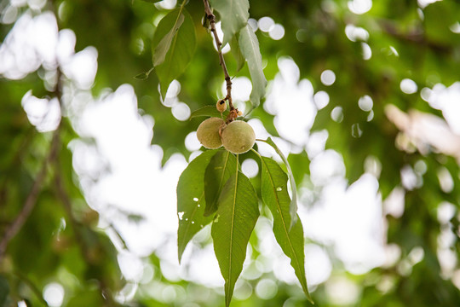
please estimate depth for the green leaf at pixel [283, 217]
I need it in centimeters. 55 cm
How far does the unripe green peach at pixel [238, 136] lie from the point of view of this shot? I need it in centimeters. 51 cm
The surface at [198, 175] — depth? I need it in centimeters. 56 cm
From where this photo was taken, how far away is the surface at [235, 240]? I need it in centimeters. 55 cm
